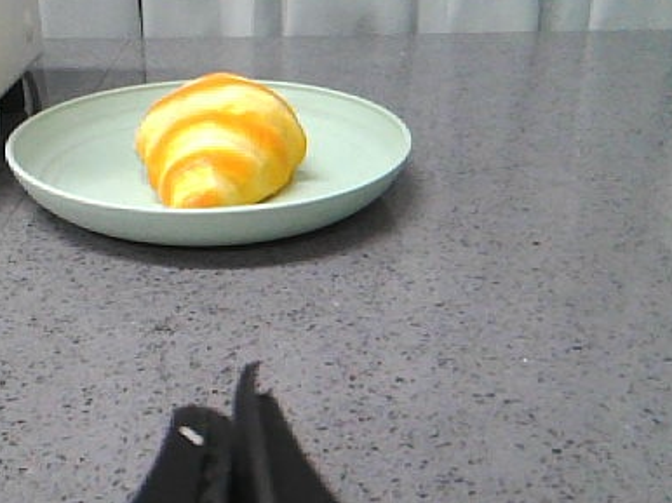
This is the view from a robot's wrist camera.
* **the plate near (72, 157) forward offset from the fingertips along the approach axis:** 34 centimeters
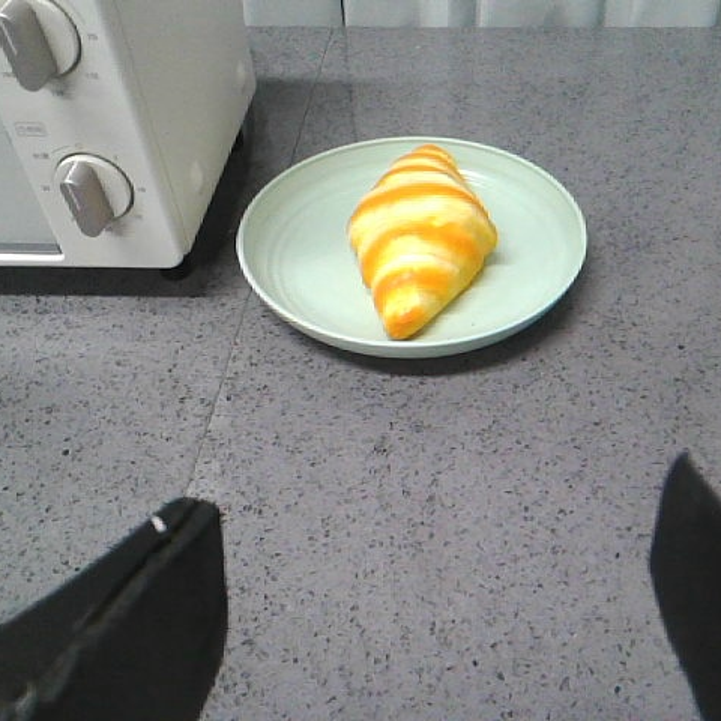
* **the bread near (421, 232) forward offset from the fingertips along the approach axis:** 29 centimeters
